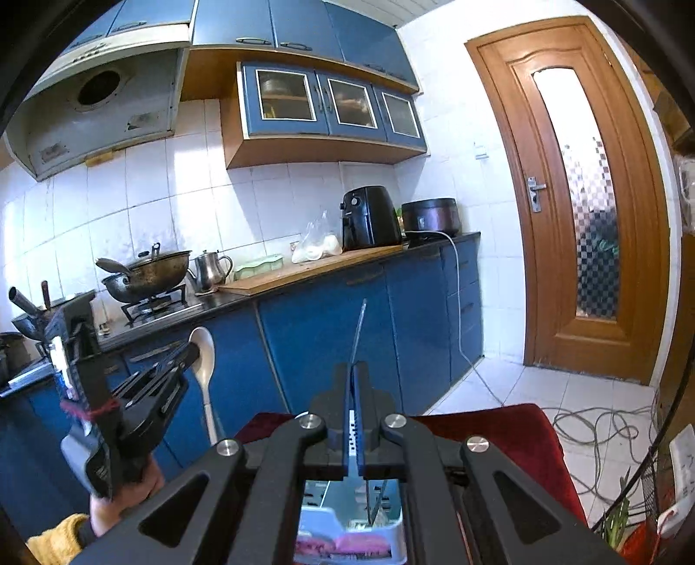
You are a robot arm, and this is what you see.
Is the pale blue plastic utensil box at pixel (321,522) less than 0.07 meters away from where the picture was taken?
No
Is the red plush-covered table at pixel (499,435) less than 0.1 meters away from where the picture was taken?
No
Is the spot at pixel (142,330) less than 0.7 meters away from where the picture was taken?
Yes
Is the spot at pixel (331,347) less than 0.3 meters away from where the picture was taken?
No
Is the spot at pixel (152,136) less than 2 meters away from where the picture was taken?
Yes
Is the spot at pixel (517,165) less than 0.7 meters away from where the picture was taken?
No
